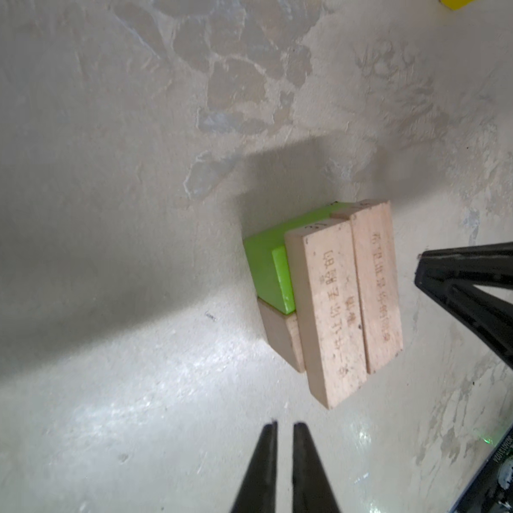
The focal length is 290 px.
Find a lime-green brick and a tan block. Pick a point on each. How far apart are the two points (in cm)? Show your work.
Lime-green brick: pixel (275, 262), depth ≈ 12.0 cm
Tan block: pixel (318, 244), depth ≈ 11.1 cm
Difference across the image ≈ 1.8 cm
Depth difference = 12.0 − 11.1 = 0.9 cm
Total distance = √(difference across the image² + depth difference²) = √(1.8² + 0.9²) = 2.0 cm
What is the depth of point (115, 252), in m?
0.114
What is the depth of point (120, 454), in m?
0.125
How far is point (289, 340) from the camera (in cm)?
13.1
